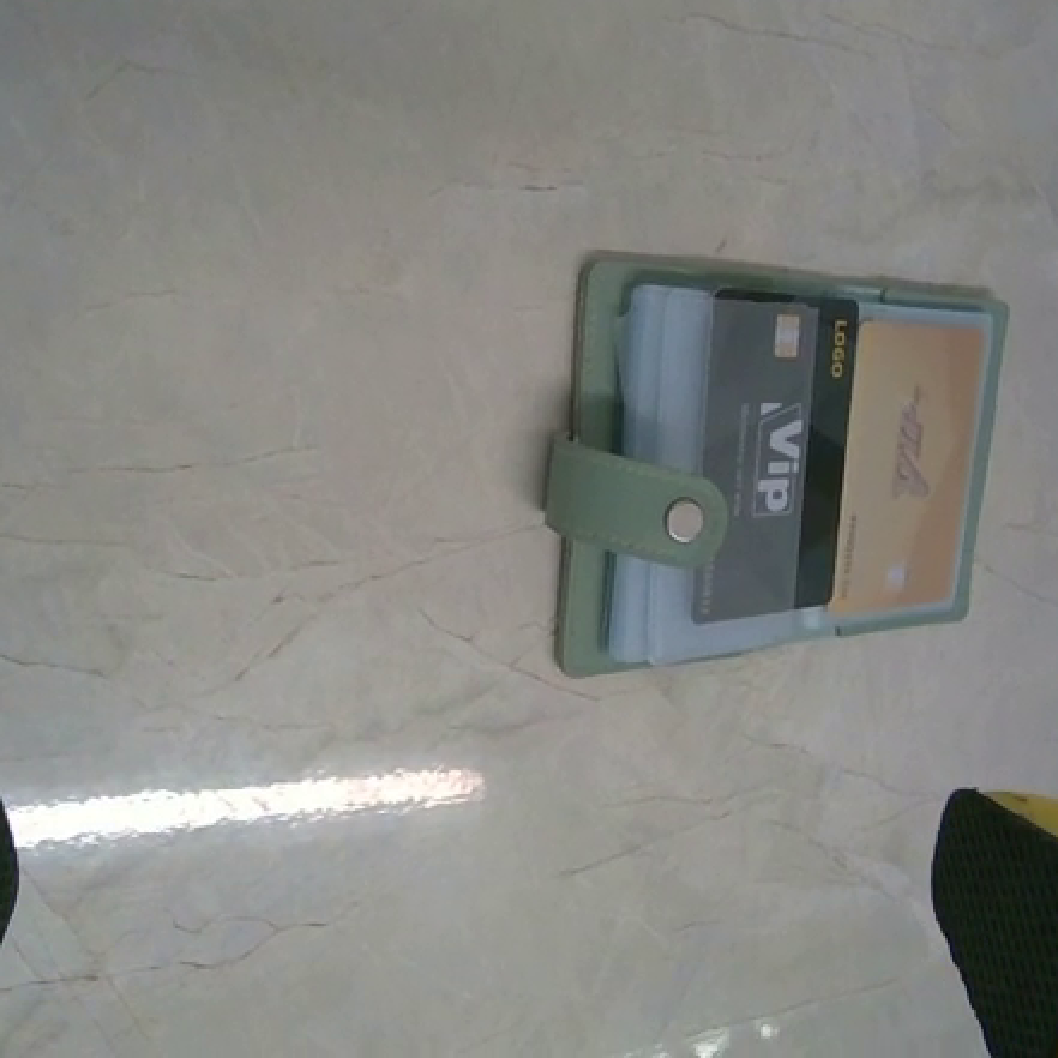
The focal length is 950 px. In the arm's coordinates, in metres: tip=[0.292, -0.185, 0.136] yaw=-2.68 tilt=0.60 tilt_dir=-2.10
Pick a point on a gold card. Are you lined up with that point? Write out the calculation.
Gold card: pixel (905, 464)
Going straight down, the gripper lands at: (187, 586)
Gap right in the image ≈ 0.207 m
Gap up in the image ≈ 0.015 m
Image right, in the arm's axes = (cos(yaw), sin(yaw)) = (cos(-2.68), sin(-2.68)) = (-0.895, -0.445)
Image up, in the arm's axes = (-sin(yaw), cos(yaw)) = (0.445, -0.895)
Move = gap right × image right + gap up × image up = 0.207 × (-0.895, -0.445) + 0.015 × (0.445, -0.895) = (-0.179, -0.106) m
Goal = tip + move = (0.292, -0.185) + (-0.179, -0.106) = (0.113, -0.291) m
Distance to move = √((-0.179)² + (-0.106)²) = 0.208 m
Lined up (within 0.02 m)? 0.208 ≥ 0.02, so no
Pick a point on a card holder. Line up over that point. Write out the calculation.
Card holder: pixel (780, 471)
Going straight down, the gripper lands at: (187, 586)
Gap right in the image ≈ 0.152 m
Gap up in the image ≈ 0.017 m
Image right, in the arm's axes = (cos(yaw), sin(yaw)) = (cos(-2.68), sin(-2.68)) = (-0.895, -0.445)
Image up, in the arm's axes = (-sin(yaw), cos(yaw)) = (0.445, -0.895)
Move = gap right × image right + gap up × image up = 0.152 × (-0.895, -0.445) + 0.017 × (0.445, -0.895) = (-0.128, -0.083) m
Goal = tip + move = (0.292, -0.185) + (-0.128, -0.083) = (0.164, -0.268) m
Distance to move = √((-0.128)² + (-0.083)²) = 0.153 m
Lined up before the move (within 0.02 m)? 0.153 ≥ 0.02, so no
